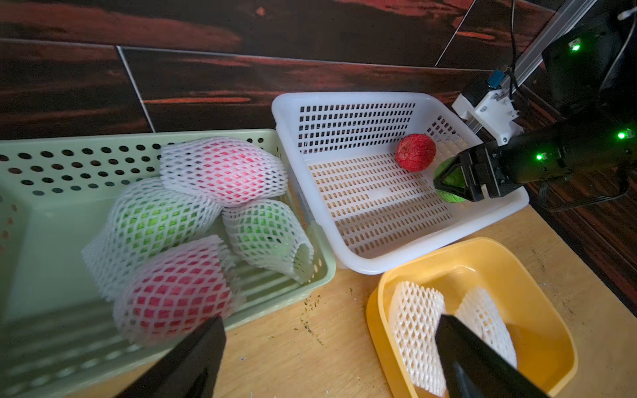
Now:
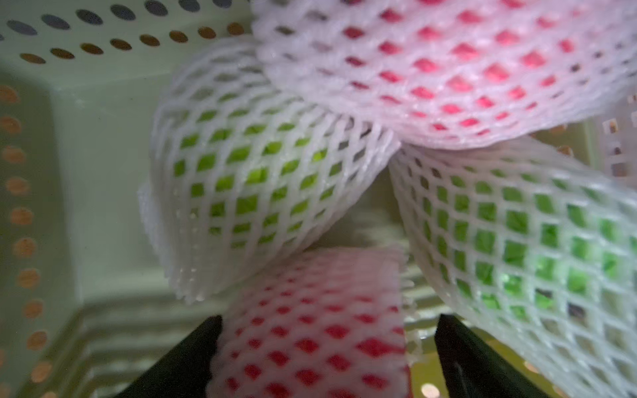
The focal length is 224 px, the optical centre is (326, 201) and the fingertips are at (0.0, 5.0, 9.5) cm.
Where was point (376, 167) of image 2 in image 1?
[213, 214]
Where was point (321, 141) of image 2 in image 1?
[187, 205]
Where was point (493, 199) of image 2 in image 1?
[250, 215]
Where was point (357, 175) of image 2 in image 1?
[202, 216]
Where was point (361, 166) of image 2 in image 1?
[203, 213]
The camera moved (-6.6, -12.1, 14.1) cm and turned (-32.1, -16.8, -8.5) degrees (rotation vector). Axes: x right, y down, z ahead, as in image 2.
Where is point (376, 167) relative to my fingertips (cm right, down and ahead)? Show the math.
In image 1: (213, 214)
Lens distortion: small
With the camera's turn undone = (213, 214) rotated by (32.1, 16.8, 8.5) degrees = (287, 69)
Parallax in y = 69 - 167 = -98 px
Pixels from centre = 69 - 201 = -132 px
Depth = (focal length × move down - pixels from centre × move ahead) / parallax = (224 × (-12.1) - (-132) × 14.1) / (-98) = (-2710.4 - (-1861.2)) / (-98) = -849.2 / (-98) = 8.7 cm
Right of the camera = (x - centre x) × depth / focal length = (376 - 326) × 8.7 / 224 = 1.9 cm
Down from the camera = (y - centre y) × depth / focal length = (167 - 201) × 8.7 / 224 = -1.3 cm
From the fingertips = (right, down, depth) - fingertips = (1.9, -1.3, 8.7) - (0.0, 5.0, 9.5) = (1.9, -6.3, -0.8) cm
If I closed now, would that point be between the fingertips? no
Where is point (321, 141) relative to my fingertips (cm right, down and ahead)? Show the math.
In image 1: (187, 205)
Lens distortion: small
With the camera's turn undone = (187, 205) rotated by (32.1, 16.8, 8.5) degrees = (262, 56)
Parallax in y = 56 - 141 = -85 px
Pixels from centre = 56 - 201 = -145 px
Depth = (focal length × move down - pixels from centre × move ahead) / parallax = (224 × (-12.1) - (-145) × 14.1) / (-85) = (-2710.4 - (-2044.5)) / (-85) = -665.9 / (-85) = 7.8 cm
Right of the camera = (x - centre x) × depth / focal length = (321 - 326) × 7.8 / 224 = -0.2 cm
Down from the camera = (y - centre y) × depth / focal length = (141 - 201) × 7.8 / 224 = -2.1 cm
From the fingertips = (right, down, depth) - fingertips = (-0.2, -2.1, 7.8) - (0.0, 5.0, 9.5) = (-0.2, -7.1, -1.7) cm
If I closed now, would that point be between the fingertips? no
